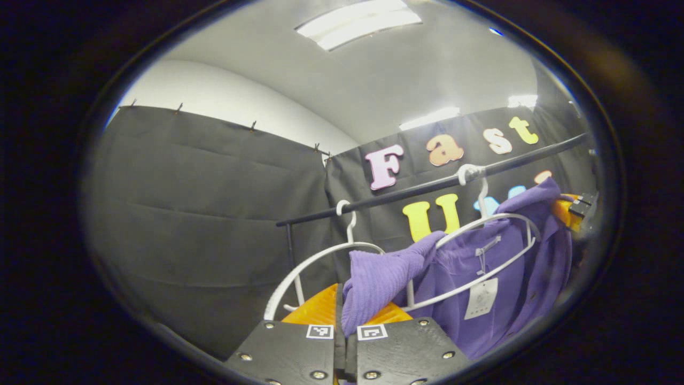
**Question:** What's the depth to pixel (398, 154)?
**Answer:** Roughly 1.09 meters

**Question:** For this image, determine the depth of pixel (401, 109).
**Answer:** Roughly 2.27 meters

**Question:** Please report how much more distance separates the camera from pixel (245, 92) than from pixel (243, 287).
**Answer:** Roughly 0.60 meters

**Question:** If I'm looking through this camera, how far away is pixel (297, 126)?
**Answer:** Roughly 1.75 meters

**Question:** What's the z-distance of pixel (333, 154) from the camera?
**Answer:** Roughly 1.59 meters

